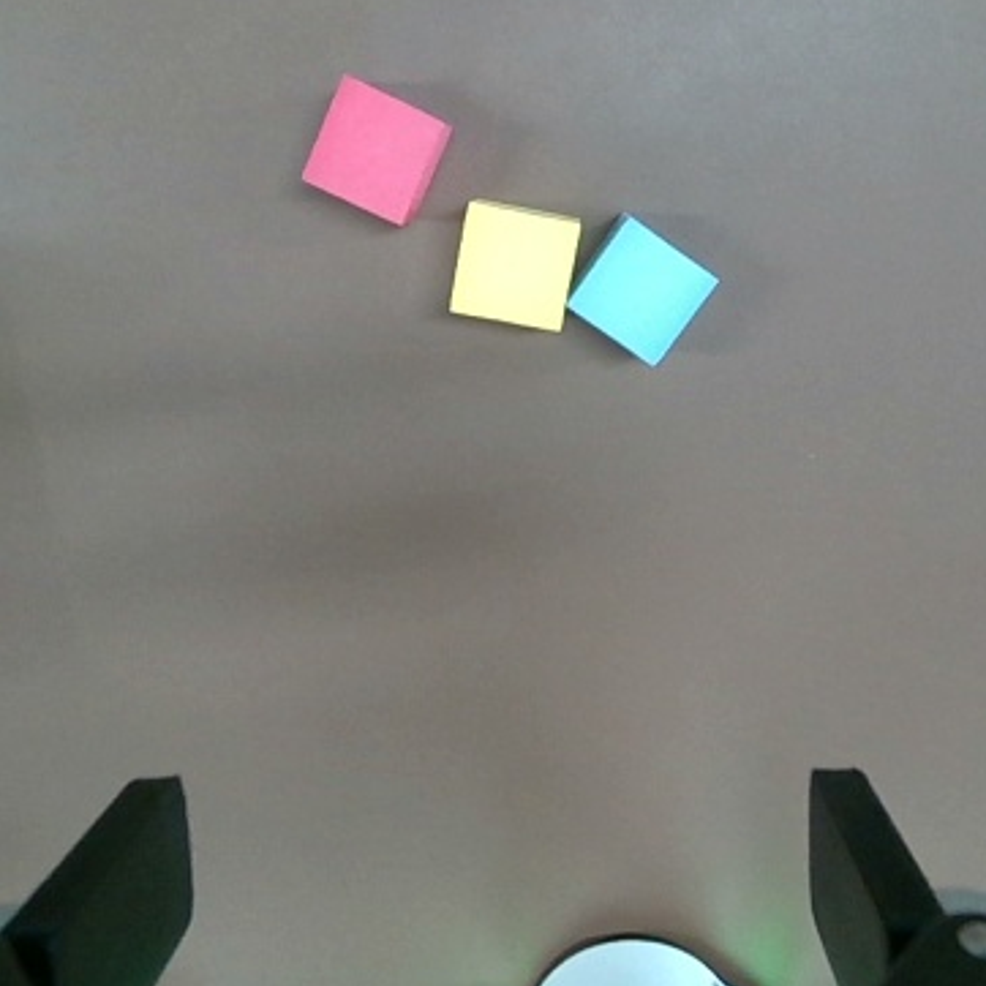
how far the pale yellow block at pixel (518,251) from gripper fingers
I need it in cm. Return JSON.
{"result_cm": 43.0}
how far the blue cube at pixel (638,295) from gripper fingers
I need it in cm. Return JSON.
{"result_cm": 43.2}
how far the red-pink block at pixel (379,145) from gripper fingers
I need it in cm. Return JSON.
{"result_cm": 44.9}
